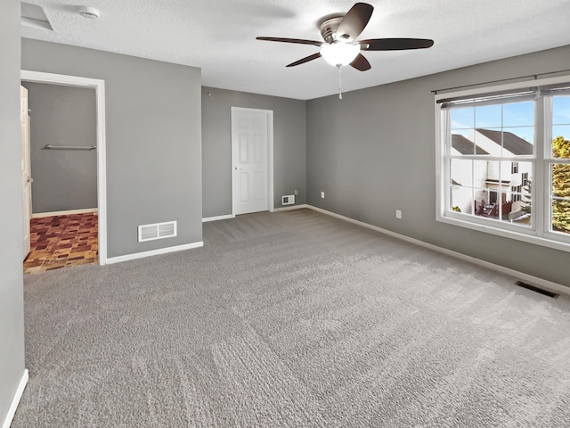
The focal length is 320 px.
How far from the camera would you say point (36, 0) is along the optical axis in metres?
2.28

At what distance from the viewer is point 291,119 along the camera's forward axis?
6582mm

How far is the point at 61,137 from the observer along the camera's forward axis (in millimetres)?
5910

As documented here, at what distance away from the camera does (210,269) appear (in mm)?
3539

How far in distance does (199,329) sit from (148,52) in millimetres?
2876

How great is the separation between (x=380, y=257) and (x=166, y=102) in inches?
125

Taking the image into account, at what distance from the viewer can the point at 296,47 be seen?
10.5ft

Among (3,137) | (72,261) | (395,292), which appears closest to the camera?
(3,137)

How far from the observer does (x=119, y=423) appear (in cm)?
154

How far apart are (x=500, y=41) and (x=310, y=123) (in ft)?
13.2

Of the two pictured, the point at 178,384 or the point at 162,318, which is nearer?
the point at 178,384

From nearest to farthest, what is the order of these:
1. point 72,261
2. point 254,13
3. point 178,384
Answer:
point 178,384 < point 254,13 < point 72,261

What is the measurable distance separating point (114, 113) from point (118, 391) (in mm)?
2916

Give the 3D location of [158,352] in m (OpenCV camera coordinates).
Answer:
(-0.82, 0.90, 2.10)

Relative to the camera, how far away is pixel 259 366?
1979 millimetres

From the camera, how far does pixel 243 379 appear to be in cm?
186

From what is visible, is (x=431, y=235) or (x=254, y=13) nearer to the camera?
(x=254, y=13)

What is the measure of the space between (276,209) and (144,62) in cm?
368

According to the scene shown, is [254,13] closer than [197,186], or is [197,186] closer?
[254,13]

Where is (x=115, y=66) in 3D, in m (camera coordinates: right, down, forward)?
(-1.83, -1.59, 3.51)

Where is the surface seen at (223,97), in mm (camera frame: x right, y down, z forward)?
(-1086, -2040, 5691)

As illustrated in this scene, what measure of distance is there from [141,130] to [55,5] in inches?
58.6

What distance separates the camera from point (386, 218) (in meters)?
5.05
